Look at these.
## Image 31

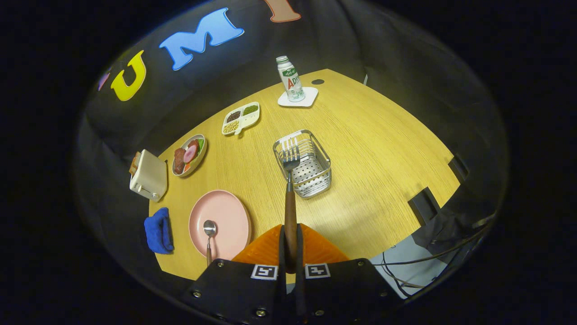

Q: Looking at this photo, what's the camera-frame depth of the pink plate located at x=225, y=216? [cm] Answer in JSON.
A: {"estimate_cm": 31.3}
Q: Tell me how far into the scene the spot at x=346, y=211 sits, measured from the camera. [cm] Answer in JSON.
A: {"estimate_cm": 24.6}
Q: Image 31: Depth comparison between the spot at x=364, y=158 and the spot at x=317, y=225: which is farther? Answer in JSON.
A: {"estimate": "spot at x=364, y=158"}
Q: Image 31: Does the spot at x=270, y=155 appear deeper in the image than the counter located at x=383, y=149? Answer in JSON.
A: {"estimate": true}
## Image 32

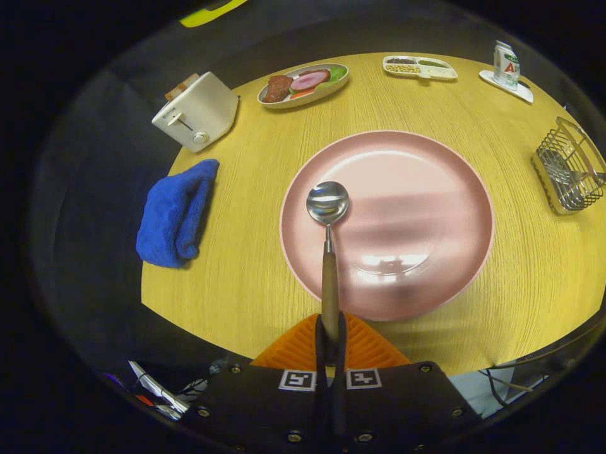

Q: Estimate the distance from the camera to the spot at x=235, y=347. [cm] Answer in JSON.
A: {"estimate_cm": 21.1}
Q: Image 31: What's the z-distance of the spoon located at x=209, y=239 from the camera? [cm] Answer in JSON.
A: {"estimate_cm": 27.7}
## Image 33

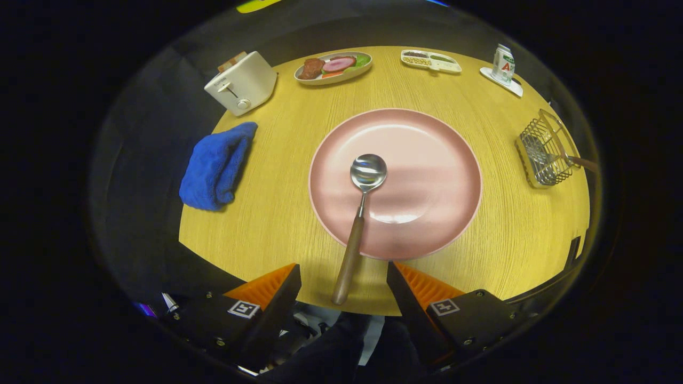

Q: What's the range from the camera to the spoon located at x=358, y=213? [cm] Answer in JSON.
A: {"estimate_cm": 18.1}
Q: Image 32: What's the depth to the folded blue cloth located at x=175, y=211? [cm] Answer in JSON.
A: {"estimate_cm": 26.4}
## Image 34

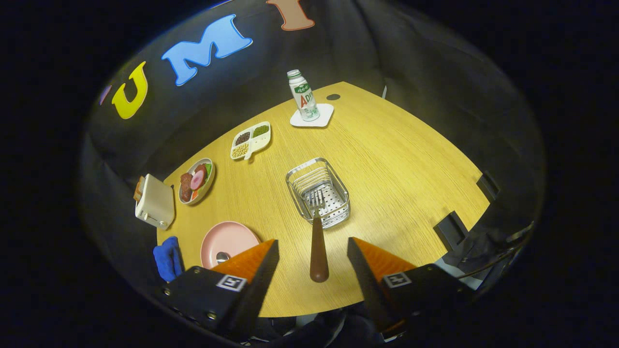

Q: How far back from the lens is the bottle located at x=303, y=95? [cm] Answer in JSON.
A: {"estimate_cm": 40.4}
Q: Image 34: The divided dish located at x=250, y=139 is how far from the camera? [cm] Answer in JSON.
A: {"estimate_cm": 51.4}
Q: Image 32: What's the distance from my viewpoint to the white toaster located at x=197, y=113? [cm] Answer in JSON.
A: {"estimate_cm": 30.2}
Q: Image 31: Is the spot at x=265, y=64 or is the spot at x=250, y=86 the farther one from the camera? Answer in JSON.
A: {"estimate": "spot at x=250, y=86"}
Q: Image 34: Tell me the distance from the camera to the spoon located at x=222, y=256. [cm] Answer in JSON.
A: {"estimate_cm": 28.4}
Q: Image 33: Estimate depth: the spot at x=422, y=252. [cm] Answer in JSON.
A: {"estimate_cm": 15.9}
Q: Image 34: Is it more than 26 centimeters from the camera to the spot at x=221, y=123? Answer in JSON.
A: {"estimate": true}
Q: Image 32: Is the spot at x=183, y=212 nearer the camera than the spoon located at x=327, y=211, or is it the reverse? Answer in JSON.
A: {"estimate": "spoon located at x=327, y=211"}
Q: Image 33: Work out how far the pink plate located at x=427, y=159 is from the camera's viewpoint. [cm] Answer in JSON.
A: {"estimate_cm": 20.1}
